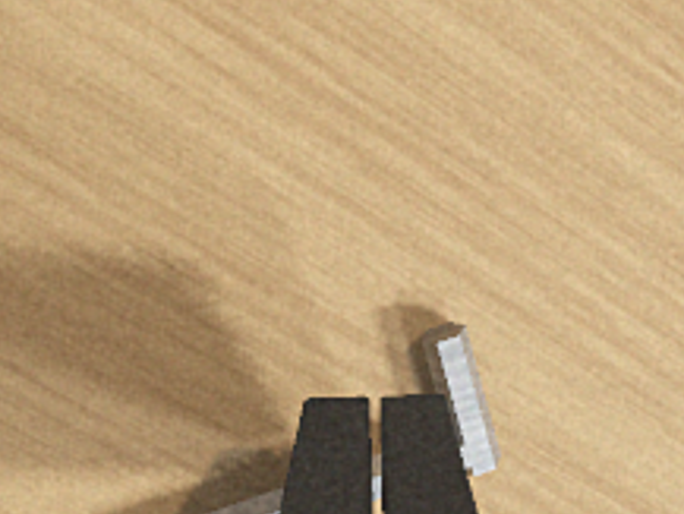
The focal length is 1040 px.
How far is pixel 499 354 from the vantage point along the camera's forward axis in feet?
0.45

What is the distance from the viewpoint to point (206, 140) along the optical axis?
0.12 m

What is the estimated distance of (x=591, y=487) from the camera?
0.469 ft

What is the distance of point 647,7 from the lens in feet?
0.41

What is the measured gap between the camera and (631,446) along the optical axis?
14.2 cm

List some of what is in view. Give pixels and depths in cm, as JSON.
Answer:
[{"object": "hex key", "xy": [260, 509], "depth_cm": 13.2}]

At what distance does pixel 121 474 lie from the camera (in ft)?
0.44
